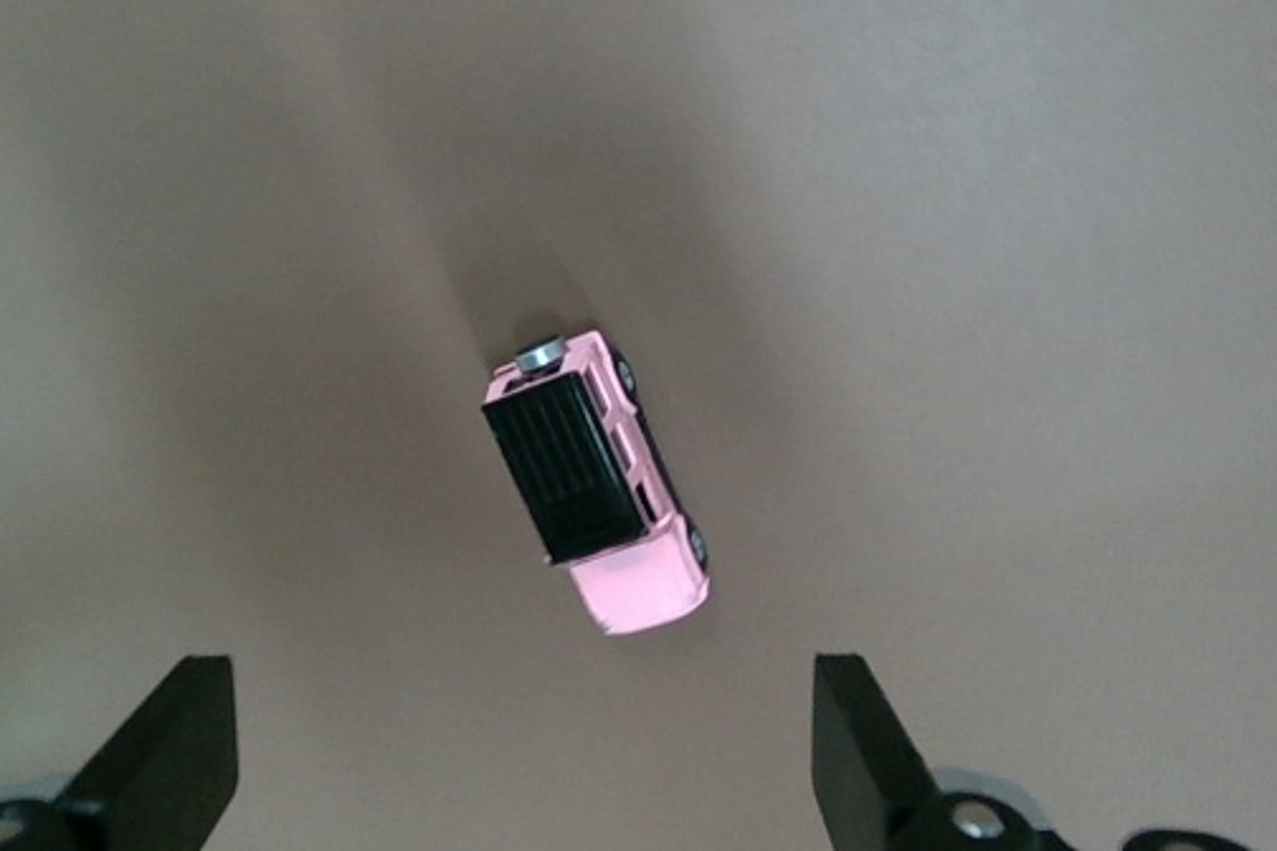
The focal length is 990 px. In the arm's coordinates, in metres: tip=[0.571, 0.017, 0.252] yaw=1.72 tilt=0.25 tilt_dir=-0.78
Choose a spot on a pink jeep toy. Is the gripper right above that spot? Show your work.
Pink jeep toy: at (571, 431)
Going straight down, the gripper lands at: (684, 312)
Offset right in the image ≈ -0.038 m
Offset up in the image ≈ -0.036 m
Image right, in the arm's axes = (cos(yaw), sin(yaw)) = (cos(1.72), sin(1.72)) = (-0.149, 0.989)
Image up, in the arm's axes = (-sin(yaw), cos(yaw)) = (-0.989, -0.149)
Move = offset right × image right + offset up × image up = -0.038 × (-0.149, 0.989) + (-0.036) × (-0.989, -0.149) = (0.041, -0.032) m
Goal = tip + move = (0.571, 0.017) + (0.041, -0.032) = (0.612, -0.015) m
Distance to move = √(0.041² + (-0.032)²) = 0.052 m
Lined up (within 0.02 m)? 0.052 ≥ 0.02, so no
